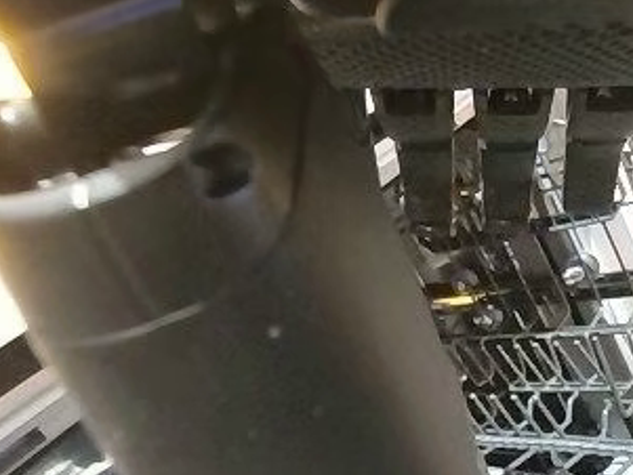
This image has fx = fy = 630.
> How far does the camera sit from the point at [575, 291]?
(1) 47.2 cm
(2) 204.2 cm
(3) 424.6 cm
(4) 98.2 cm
1
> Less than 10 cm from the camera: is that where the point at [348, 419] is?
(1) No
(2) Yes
2
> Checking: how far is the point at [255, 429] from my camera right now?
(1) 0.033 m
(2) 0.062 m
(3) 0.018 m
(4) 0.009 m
2
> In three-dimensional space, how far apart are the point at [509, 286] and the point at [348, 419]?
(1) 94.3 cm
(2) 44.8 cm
2
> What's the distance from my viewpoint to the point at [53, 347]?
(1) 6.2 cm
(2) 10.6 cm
1
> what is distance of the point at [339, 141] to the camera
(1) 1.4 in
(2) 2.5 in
2
